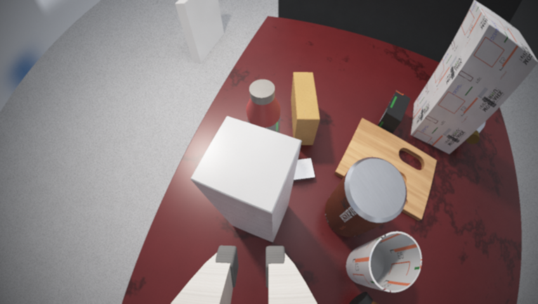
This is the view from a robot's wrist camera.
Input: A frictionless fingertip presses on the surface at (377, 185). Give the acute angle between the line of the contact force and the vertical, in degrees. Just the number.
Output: 0
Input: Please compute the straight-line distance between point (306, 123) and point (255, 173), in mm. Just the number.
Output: 181
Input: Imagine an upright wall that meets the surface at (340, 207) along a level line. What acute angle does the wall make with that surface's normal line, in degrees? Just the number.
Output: 90
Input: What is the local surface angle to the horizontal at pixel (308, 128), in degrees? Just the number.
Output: 90
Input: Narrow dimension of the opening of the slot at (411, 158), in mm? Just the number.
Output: 30
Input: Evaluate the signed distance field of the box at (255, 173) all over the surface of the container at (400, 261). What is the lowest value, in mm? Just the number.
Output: 101
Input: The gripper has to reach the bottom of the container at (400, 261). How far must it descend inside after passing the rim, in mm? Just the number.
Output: 87
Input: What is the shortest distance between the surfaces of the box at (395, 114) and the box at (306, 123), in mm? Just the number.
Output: 123
